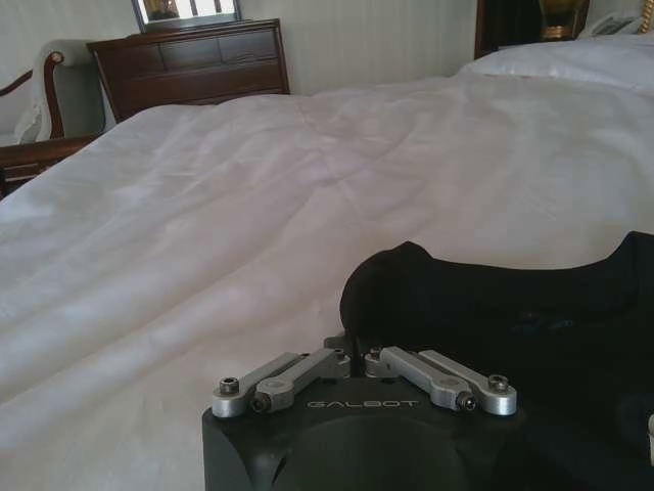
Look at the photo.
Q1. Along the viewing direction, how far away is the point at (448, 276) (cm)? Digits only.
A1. 25

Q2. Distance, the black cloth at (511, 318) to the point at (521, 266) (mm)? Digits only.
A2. 72

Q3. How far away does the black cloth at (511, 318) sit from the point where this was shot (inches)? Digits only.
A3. 10

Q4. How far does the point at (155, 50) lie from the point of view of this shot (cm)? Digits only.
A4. 243

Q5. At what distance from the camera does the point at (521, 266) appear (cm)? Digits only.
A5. 30

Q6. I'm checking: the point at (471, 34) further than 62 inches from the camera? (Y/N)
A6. Y

